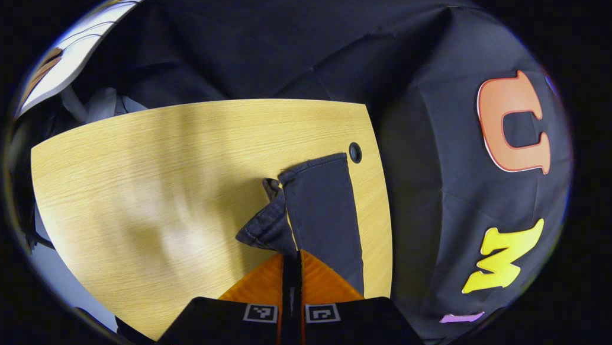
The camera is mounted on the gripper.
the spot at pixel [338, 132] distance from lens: 412 millimeters.
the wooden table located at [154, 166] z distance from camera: 171 millimeters.
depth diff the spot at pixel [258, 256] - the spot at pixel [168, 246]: 80 millimeters.
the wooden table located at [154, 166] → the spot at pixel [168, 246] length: 110 millimeters.
